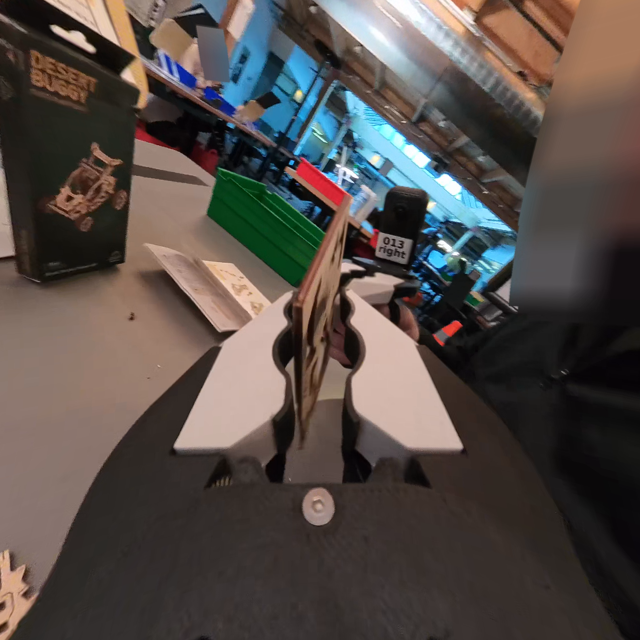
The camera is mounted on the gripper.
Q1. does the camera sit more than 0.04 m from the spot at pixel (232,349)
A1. Yes.

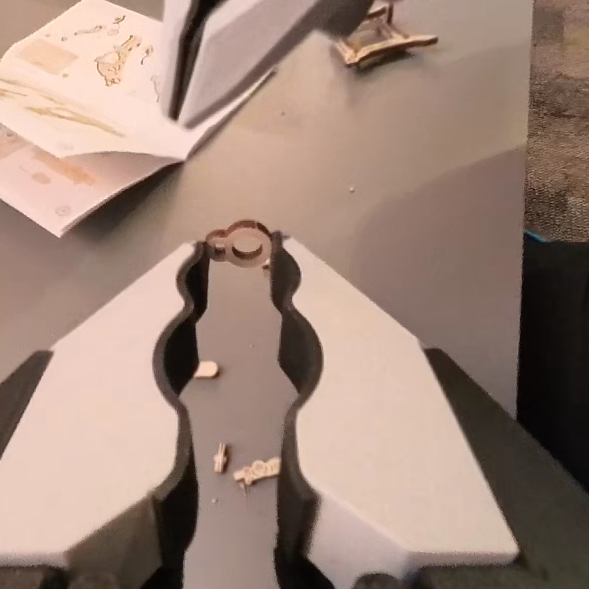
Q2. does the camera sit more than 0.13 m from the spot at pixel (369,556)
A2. No.

